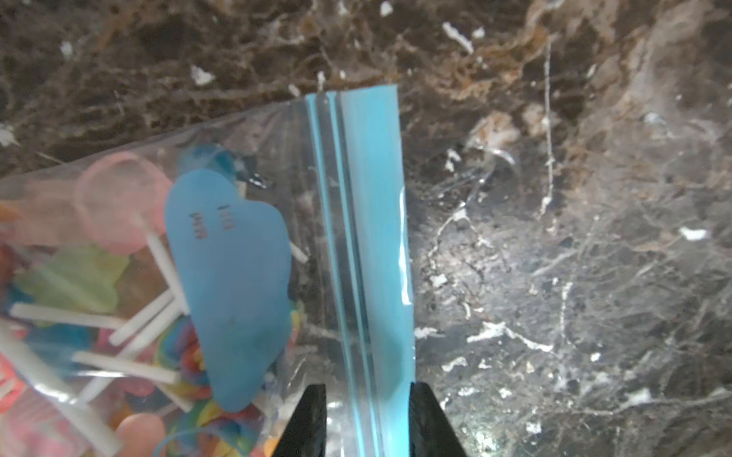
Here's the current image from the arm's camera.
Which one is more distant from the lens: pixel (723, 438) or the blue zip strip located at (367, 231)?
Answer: Pixel (723, 438) is the farther one.
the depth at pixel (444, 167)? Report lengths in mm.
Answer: The camera is 95 millimetres from pixel (444, 167).
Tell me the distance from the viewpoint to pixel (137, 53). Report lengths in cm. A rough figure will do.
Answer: About 8 centimetres.
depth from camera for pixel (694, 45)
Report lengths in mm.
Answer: The depth is 91 millimetres.
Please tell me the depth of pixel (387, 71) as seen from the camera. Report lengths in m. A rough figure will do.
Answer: 0.09 metres, roughly.
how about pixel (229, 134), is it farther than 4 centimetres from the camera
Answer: yes
